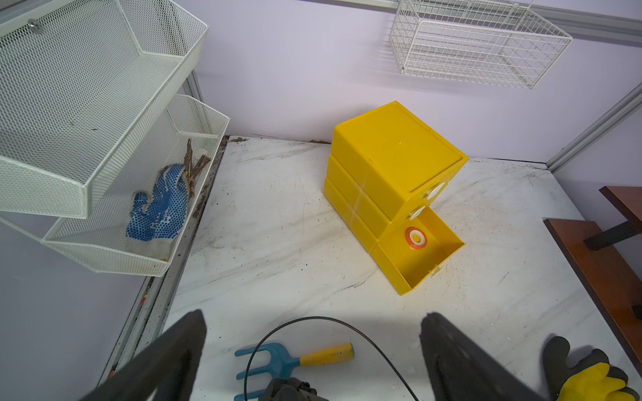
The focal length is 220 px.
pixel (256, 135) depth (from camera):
75.5 cm
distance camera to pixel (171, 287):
48.4 cm
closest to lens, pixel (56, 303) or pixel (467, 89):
pixel (56, 303)
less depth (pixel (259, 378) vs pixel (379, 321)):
pixel (259, 378)
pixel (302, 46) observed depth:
55.0 cm
